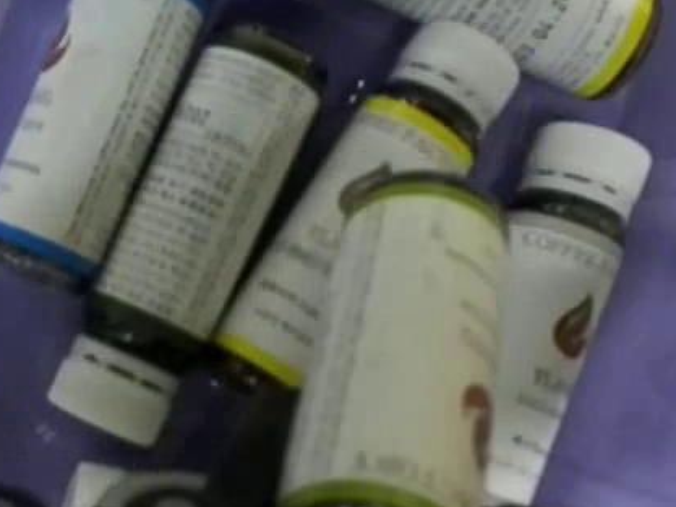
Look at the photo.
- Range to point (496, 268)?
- The estimated depth of point (496, 268) from the camera is 16.9 centimeters.
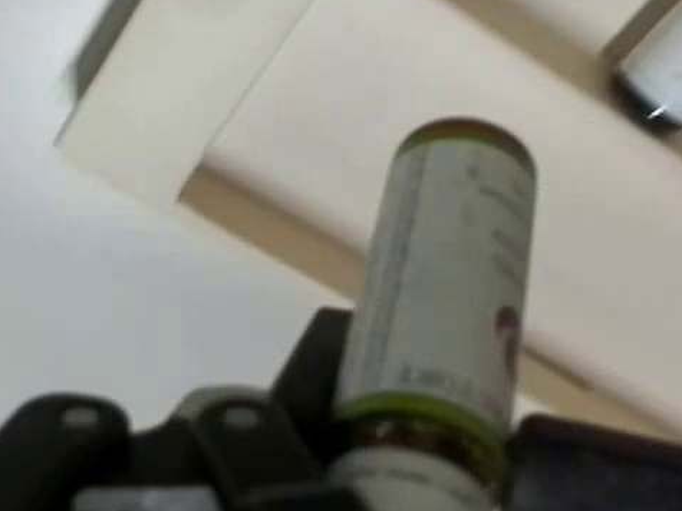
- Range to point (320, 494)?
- The estimated depth of point (320, 494) from the camera is 9.9 centimeters.
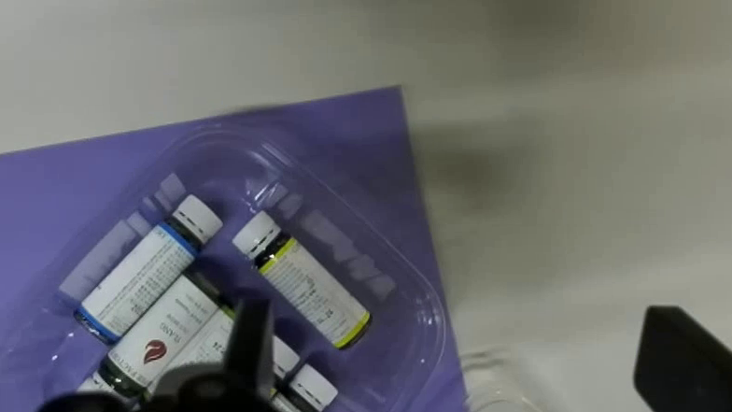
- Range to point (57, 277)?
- The estimated depth of point (57, 277) from the camera is 31.8 centimeters.
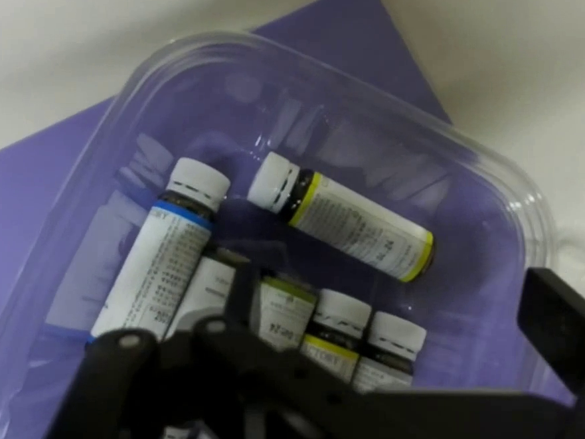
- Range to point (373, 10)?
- The estimated depth of point (373, 10) from the camera is 23.3 centimeters.
